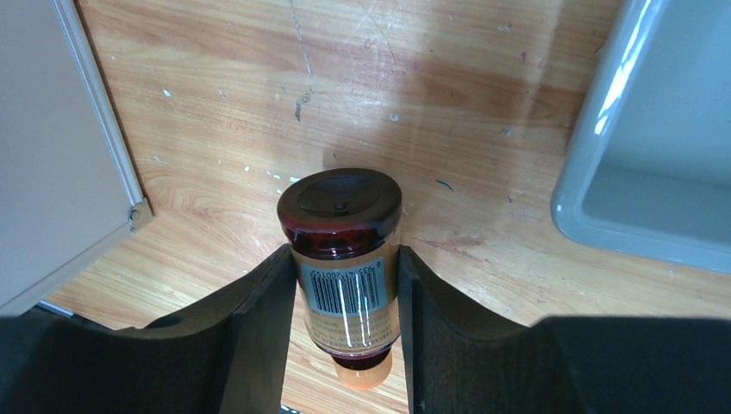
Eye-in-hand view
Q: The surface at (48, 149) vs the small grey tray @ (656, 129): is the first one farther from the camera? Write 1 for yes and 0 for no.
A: 1
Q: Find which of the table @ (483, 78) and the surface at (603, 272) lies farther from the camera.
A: That's the surface at (603, 272).
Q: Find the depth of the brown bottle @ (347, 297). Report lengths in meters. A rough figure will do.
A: About 0.13 m from the camera.
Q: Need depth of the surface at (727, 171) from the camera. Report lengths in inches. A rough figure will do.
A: 4 in.
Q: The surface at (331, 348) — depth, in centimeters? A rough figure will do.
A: I'd say 14 cm.
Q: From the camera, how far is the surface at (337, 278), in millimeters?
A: Estimated at 125 mm.
